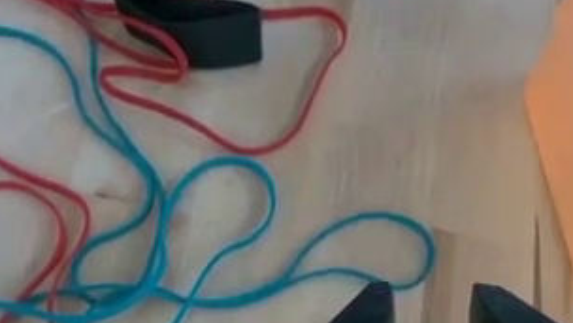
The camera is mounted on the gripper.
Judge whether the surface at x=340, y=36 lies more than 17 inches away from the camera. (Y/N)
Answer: N
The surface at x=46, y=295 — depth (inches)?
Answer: 8.2 inches
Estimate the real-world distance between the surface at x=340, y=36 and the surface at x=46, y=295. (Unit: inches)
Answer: 5.9 inches
